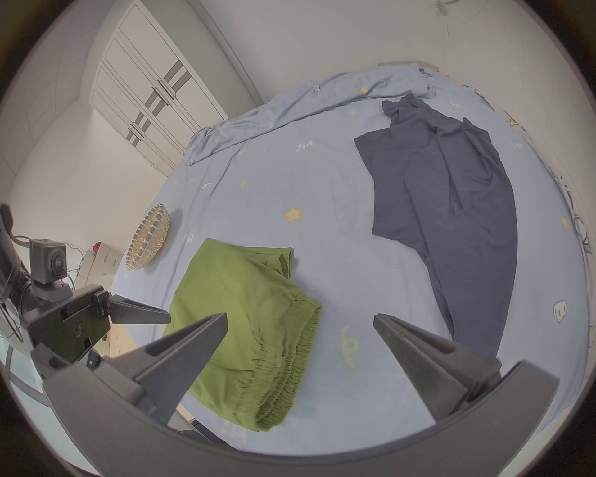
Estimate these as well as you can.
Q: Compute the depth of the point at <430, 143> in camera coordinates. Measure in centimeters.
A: 24.4
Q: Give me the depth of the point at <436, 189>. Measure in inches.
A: 7.9
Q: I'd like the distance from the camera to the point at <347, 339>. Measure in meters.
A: 0.173
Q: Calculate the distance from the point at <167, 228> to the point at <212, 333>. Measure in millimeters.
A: 600
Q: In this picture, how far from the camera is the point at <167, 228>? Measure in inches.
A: 19.0
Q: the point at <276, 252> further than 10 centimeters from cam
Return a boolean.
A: True
